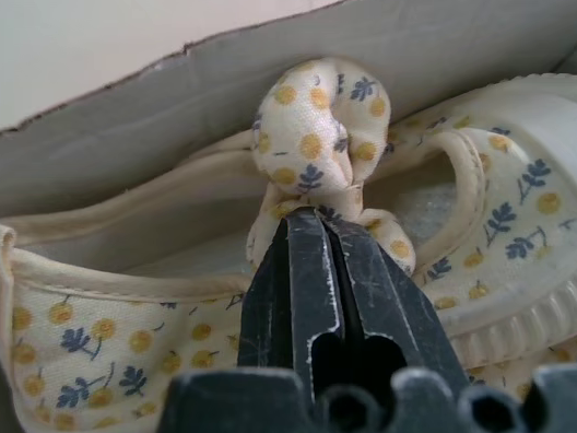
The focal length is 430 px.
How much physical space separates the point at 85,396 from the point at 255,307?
0.052 m

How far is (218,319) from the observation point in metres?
0.109

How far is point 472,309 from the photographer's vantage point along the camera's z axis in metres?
0.098

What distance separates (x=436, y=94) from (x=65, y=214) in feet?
0.363

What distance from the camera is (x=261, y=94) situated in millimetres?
100

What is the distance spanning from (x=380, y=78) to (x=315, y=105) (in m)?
0.033

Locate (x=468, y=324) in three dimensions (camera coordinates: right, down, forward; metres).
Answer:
(0.041, 0.024, 0.098)

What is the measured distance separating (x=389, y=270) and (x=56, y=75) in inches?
4.99

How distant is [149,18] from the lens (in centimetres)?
14.9

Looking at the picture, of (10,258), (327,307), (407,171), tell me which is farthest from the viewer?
(407,171)

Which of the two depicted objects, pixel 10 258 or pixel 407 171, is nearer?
pixel 10 258

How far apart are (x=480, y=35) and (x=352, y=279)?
8.4 centimetres

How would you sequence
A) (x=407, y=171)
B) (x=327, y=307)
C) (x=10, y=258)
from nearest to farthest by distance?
1. (x=327, y=307)
2. (x=10, y=258)
3. (x=407, y=171)

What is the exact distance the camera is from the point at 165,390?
9.9 centimetres

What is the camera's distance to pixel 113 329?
3.90 inches

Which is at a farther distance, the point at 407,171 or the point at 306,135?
the point at 407,171

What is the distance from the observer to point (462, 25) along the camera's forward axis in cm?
10.6

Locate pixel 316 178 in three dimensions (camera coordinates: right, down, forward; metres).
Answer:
(0.006, -0.008, 0.093)

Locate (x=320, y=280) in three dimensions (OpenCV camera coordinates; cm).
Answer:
(0.5, 1.0, 6.8)

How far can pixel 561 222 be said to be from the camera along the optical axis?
0.097 m

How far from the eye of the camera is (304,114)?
89 millimetres

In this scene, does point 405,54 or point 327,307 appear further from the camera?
point 405,54

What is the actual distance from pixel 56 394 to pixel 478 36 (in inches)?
5.24
